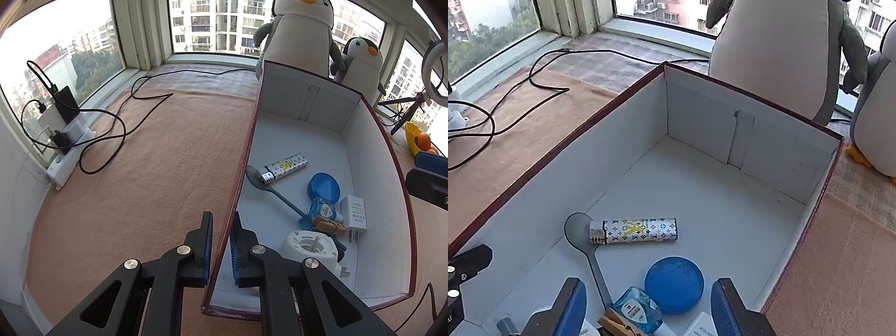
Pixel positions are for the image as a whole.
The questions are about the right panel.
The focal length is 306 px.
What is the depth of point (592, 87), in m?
0.436
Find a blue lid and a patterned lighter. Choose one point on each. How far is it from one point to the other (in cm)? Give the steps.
Blue lid: pixel (673, 284), depth: about 24.5 cm
Patterned lighter: pixel (633, 232), depth: about 27.9 cm
Gap across the image: about 5.3 cm
Depth gap = 27.9 - 24.5 = 3.4 cm
Total distance = sqrt(gap across the image^2 + depth gap^2) = sqrt(5.3^2 + 3.4^2) = 6.3 cm
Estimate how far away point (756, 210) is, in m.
0.300
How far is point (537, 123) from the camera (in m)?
0.399
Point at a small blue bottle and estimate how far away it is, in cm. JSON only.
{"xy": [639, 311], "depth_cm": 22.6}
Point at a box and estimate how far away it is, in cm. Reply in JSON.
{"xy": [789, 179], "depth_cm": 28.9}
